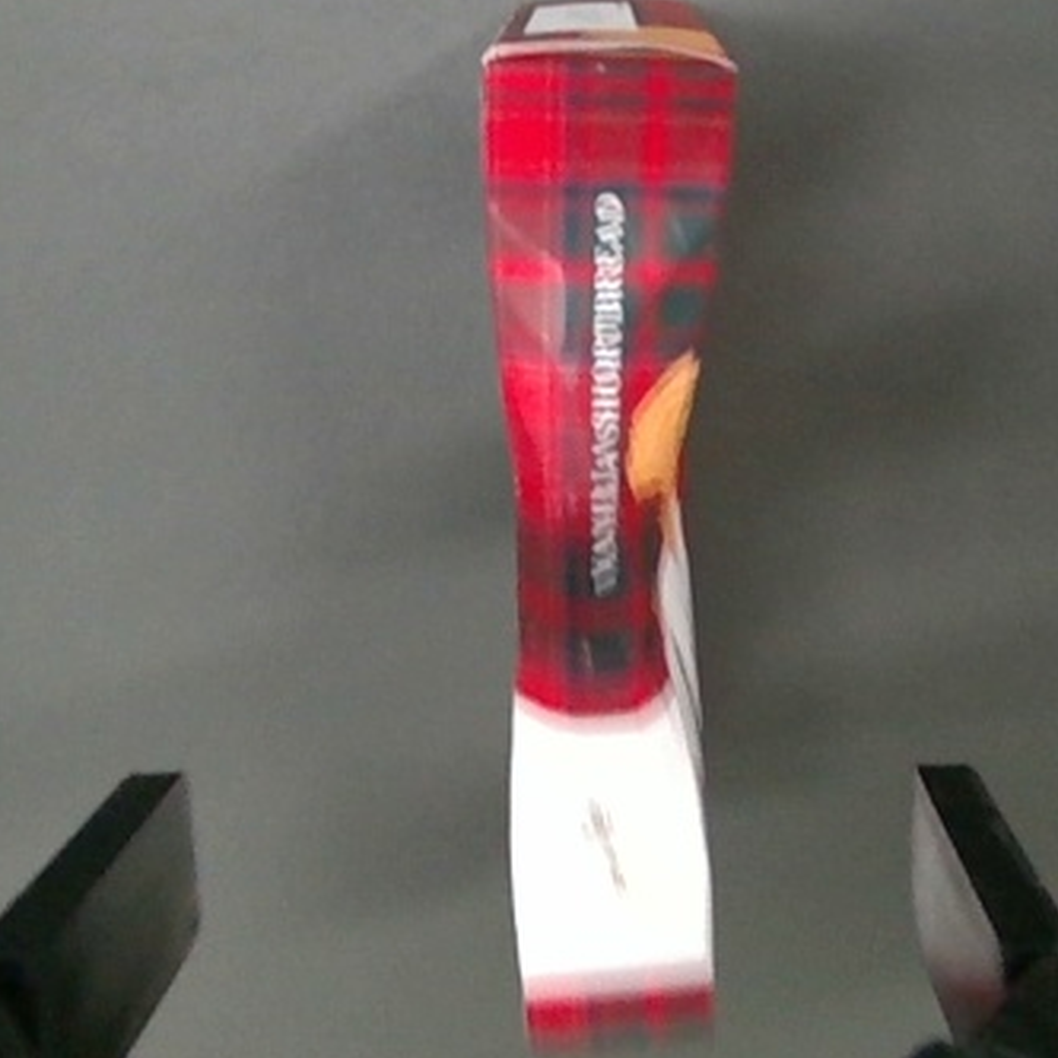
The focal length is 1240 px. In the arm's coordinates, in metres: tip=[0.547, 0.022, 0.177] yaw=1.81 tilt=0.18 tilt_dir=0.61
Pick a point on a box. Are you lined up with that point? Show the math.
Box: pixel (605, 366)
Spot straight below the gripper: (541, 571)
Error right in the picture ≈ 0.013 m
Error up in the picture ≈ 0.039 m
Picture right, in the arm's axes = (cos(yaw), sin(yaw)) = (cos(1.81), sin(1.81)) = (-0.237, 0.972)
Picture up, in the arm's axes = (-sin(yaw), cos(yaw)) = (-0.972, -0.237)
Move = error right × picture right + error up × picture up = 0.013 × (-0.237, 0.972) + 0.039 × (-0.972, -0.237) = (-0.041, 0.003) m
Target = tip + move = (0.547, 0.022) + (-0.041, 0.003) = (0.506, 0.025) m
Length of the move = √((-0.041)² + 0.003²) = 0.041 m
Lined up (within 0.02 m)? 0.041 ≥ 0.02, so no
